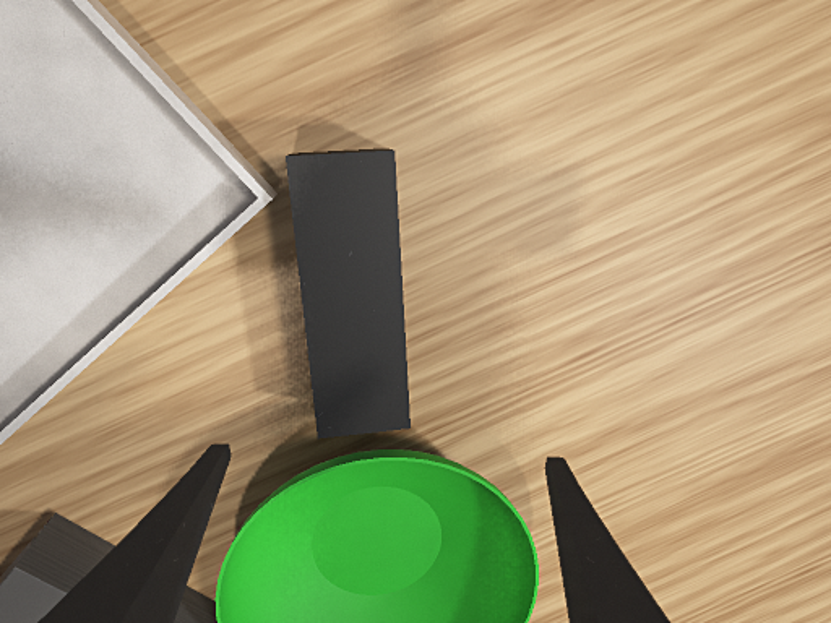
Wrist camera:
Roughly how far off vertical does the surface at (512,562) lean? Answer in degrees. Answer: approximately 39°
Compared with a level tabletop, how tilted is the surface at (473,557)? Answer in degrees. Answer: approximately 31°
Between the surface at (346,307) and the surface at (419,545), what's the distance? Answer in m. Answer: approximately 0.166 m
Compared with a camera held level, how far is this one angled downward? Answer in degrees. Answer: approximately 71°
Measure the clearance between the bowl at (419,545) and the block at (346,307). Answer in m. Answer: approximately 0.010 m
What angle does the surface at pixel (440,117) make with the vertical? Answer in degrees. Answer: approximately 90°
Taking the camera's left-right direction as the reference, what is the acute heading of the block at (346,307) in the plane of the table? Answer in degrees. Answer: approximately 87°
